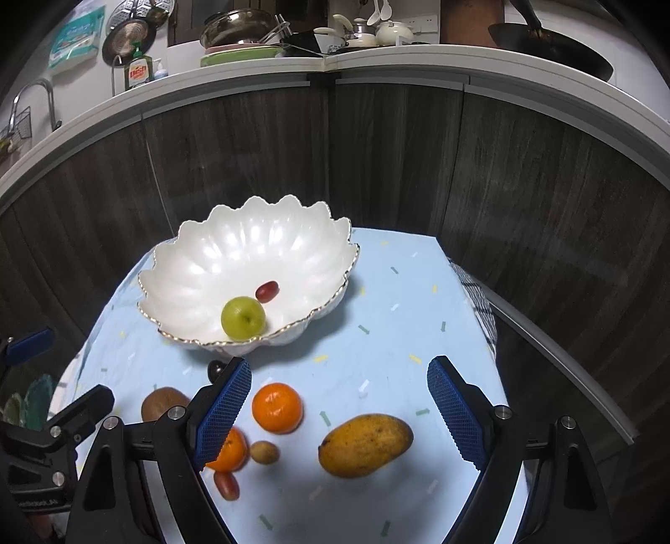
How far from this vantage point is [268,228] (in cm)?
39.2

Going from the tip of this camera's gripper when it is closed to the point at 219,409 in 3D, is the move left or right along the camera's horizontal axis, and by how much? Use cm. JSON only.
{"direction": "left", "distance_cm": 4.3}

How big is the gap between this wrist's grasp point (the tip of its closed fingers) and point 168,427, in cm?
8.9

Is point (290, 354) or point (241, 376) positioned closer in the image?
point (241, 376)

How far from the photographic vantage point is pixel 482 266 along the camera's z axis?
394 mm

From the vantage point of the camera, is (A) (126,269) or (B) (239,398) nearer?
(B) (239,398)

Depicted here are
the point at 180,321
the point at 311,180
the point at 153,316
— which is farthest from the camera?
the point at 311,180

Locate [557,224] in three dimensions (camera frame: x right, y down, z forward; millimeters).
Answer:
(295, -87, 248)

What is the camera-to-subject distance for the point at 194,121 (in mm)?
392

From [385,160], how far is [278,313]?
0.383 m

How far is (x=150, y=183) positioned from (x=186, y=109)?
174mm

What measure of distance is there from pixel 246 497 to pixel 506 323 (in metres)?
0.456

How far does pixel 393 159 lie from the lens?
458 mm

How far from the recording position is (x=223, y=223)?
1.239ft

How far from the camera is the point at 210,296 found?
32.0 centimetres

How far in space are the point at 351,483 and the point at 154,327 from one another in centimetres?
30.2

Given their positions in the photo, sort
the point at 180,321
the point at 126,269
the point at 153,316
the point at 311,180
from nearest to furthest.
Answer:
the point at 153,316, the point at 180,321, the point at 126,269, the point at 311,180

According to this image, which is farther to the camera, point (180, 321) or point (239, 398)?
point (180, 321)

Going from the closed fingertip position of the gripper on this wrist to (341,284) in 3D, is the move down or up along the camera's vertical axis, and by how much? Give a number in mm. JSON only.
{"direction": "up", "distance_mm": 41}

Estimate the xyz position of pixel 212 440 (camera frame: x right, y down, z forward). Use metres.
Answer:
(-0.042, 0.051, 0.068)

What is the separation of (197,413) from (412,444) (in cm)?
18.7

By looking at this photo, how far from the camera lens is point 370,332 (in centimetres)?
28.4

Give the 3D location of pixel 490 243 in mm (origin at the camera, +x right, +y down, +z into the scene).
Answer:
(245, -73, 361)

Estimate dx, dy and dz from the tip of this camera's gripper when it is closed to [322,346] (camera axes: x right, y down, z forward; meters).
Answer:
(-0.019, 0.026, 0.143)

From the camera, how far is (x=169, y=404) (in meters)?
0.169

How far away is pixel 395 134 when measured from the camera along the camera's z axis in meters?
0.424

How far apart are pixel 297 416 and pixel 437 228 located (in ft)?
1.308
